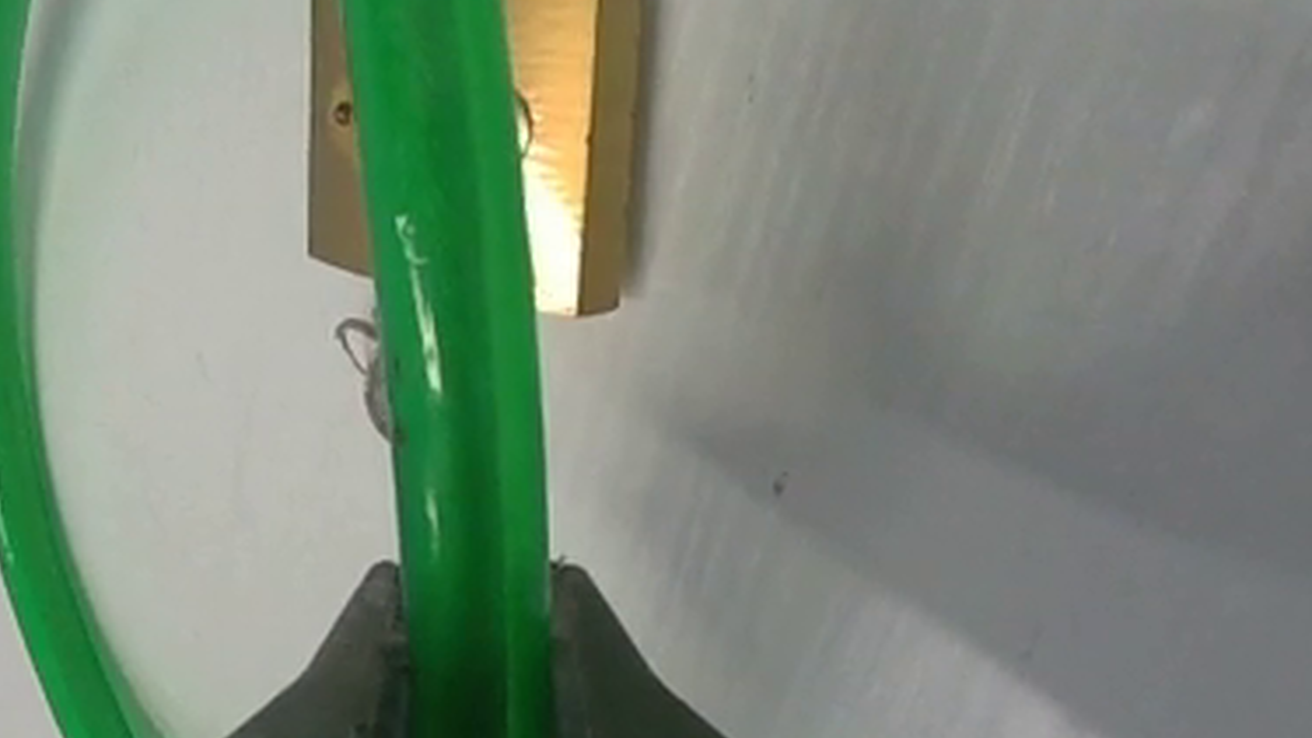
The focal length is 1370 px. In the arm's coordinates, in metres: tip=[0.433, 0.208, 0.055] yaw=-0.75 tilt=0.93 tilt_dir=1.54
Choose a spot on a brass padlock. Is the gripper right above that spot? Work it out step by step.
Brass padlock: at (575, 19)
Spot straight below the gripper: (667, 519)
Offset right in the image ≈ -0.004 m
Offset up in the image ≈ 0.062 m
Image right, in the arm's axes = (cos(yaw), sin(yaw)) = (cos(-0.75), sin(-0.75)) = (0.732, -0.682)
Image up, in the arm's axes = (-sin(yaw), cos(yaw)) = (0.682, 0.732)
Move = offset right * image right + offset up * image up = -0.004 * (0.732, -0.682) + 0.062 * (0.682, 0.732) = (0.039, 0.048) m
New position = tip + move = (0.433, 0.208) + (0.039, 0.048) = (0.472, 0.256) m
Length of the move = sqrt(0.039^2 + 0.048^2) = 0.062 m
Lined up (within 0.02 m)? 0.062 >= 0.02, so no
